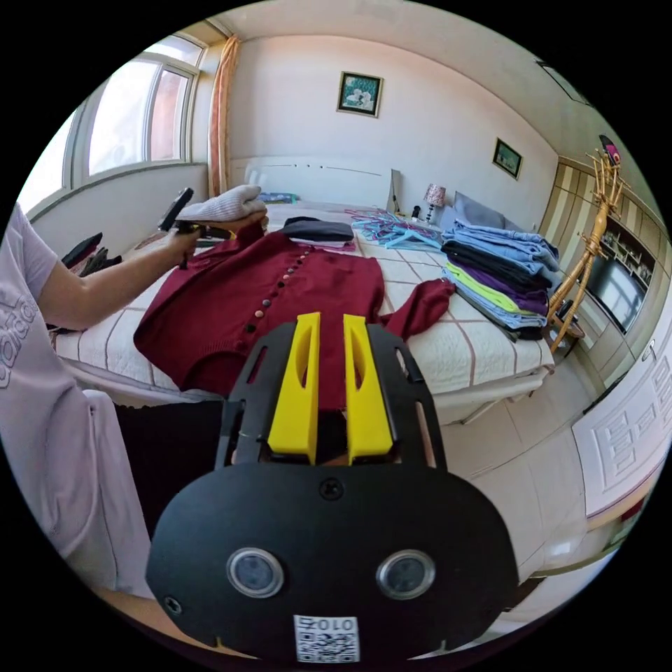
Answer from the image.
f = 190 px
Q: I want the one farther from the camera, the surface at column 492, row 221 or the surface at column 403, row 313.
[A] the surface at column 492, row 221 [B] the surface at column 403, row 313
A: [A] the surface at column 492, row 221
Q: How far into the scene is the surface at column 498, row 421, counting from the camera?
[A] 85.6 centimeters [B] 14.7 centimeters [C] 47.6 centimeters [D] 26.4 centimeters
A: [A] 85.6 centimeters
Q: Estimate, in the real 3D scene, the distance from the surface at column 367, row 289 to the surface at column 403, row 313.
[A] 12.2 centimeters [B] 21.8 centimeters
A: [A] 12.2 centimeters
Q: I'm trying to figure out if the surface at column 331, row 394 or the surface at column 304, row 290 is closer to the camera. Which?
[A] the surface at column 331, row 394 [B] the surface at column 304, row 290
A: [A] the surface at column 331, row 394
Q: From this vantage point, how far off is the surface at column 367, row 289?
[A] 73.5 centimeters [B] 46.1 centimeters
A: [B] 46.1 centimeters
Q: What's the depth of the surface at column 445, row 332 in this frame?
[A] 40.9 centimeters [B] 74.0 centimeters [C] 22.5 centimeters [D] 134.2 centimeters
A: [A] 40.9 centimeters
